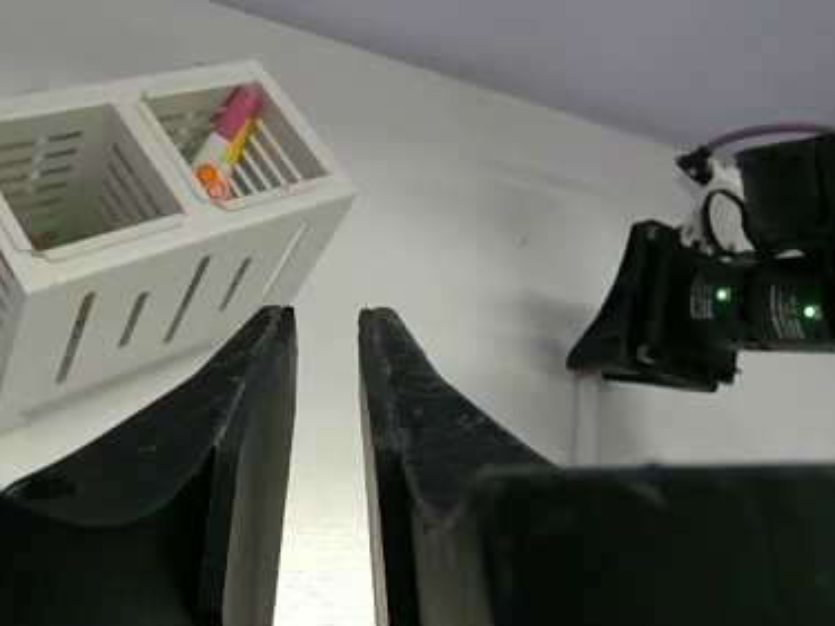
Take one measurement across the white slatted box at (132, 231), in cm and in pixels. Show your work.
Physical span ≈ 15.5 cm
Edges: (74, 90), (182, 351)
Span in pixels = sqrt((182 - 74)^2 + (351 - 90)^2) = 282 px
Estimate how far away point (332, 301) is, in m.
0.583
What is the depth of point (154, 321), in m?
0.447
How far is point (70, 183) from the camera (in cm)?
47.0
